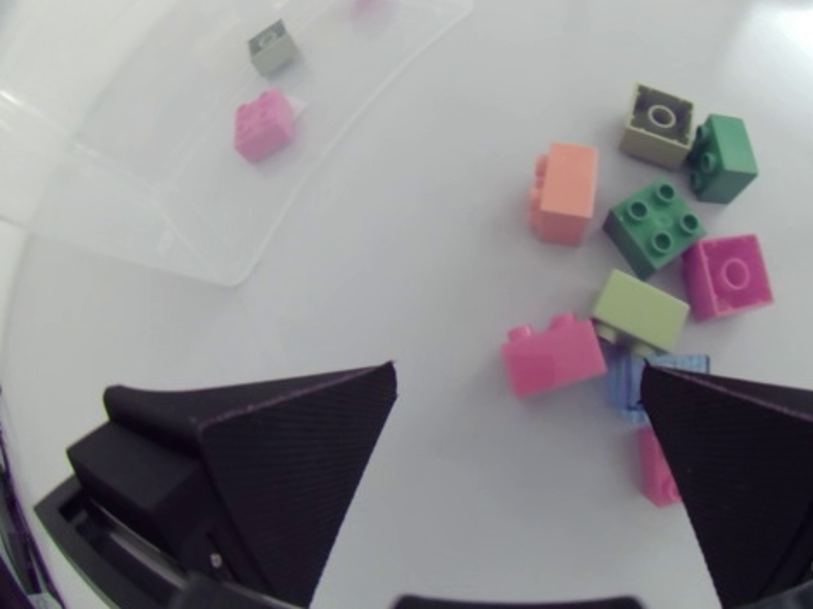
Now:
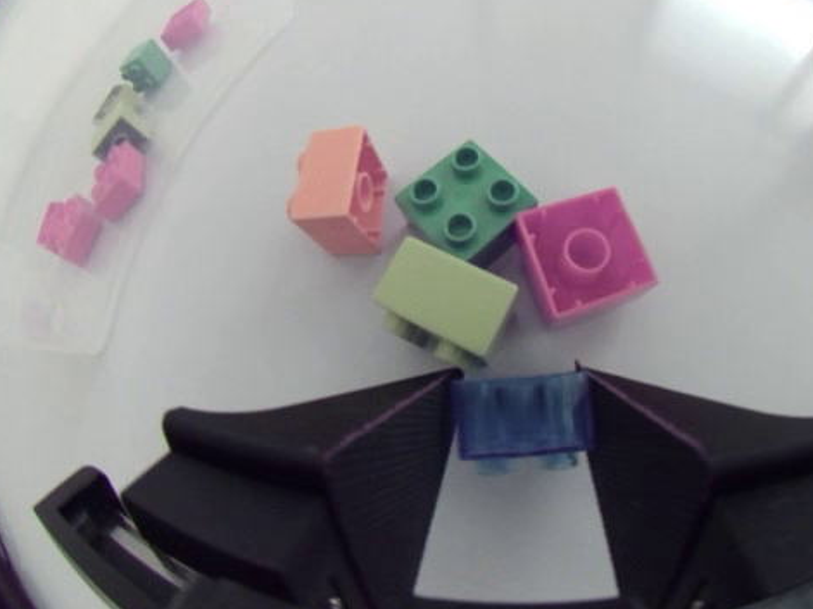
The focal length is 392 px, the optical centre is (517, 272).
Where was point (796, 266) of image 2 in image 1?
out of view
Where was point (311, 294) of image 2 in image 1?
[518, 268]
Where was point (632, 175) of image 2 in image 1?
[756, 222]
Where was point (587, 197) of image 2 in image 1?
[739, 238]
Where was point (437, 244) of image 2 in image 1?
[643, 251]
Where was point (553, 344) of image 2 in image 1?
[699, 334]
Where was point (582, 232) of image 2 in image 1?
[734, 260]
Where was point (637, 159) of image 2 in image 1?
[760, 210]
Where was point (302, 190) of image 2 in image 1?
[549, 190]
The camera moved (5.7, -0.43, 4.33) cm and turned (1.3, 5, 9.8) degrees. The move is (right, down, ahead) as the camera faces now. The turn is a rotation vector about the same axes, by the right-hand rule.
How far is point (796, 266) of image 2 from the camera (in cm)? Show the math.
Same point in image 1: out of view, so can't triangulate
Depth ≈ 12.9 cm
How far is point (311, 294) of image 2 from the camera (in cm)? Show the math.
Same point in image 1: (518, 268)
Lens distortion: too large to triangulate
Depth ≈ 12.2 cm
